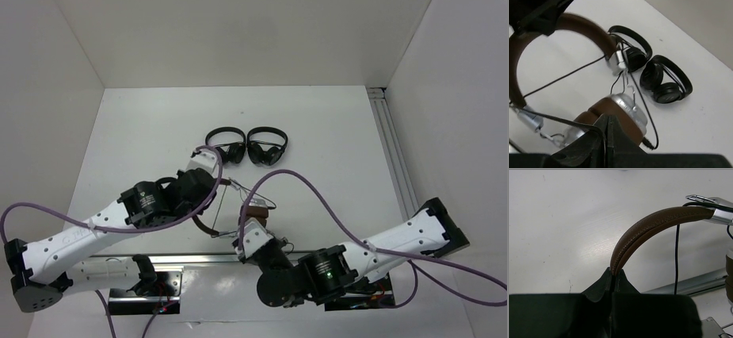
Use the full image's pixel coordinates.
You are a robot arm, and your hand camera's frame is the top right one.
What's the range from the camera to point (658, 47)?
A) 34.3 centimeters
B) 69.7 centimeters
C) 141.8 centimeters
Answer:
B)
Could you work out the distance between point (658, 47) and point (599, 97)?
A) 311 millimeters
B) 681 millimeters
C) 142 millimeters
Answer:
A)
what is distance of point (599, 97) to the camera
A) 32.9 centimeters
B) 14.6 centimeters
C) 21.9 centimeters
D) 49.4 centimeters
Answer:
D)
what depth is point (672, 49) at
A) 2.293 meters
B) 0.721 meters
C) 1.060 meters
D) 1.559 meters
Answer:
B)
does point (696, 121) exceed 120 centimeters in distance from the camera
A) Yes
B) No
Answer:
B)
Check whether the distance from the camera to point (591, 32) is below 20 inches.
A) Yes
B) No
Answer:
A)
